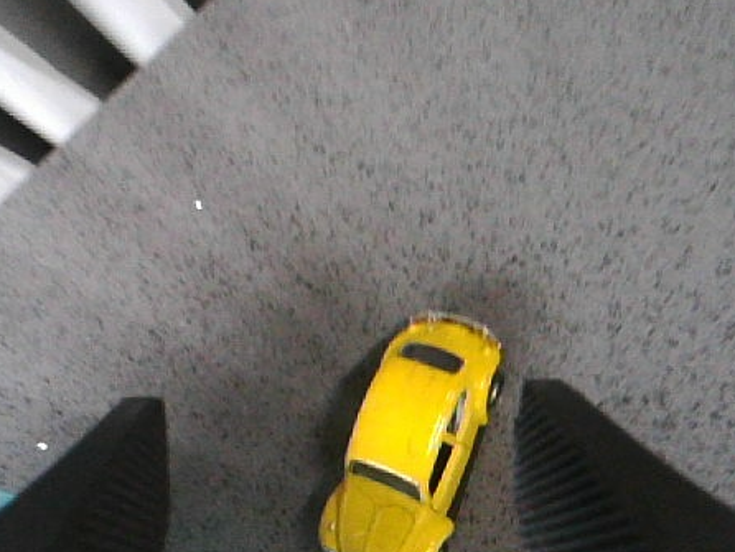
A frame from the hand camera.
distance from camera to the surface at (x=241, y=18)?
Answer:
0.494 m
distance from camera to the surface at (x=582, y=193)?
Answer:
0.377 m
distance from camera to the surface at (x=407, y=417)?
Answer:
0.321 m
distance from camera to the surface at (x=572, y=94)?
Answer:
0.397 m
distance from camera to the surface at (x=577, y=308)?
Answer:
0.359 m
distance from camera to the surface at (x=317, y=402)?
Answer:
0.389 m
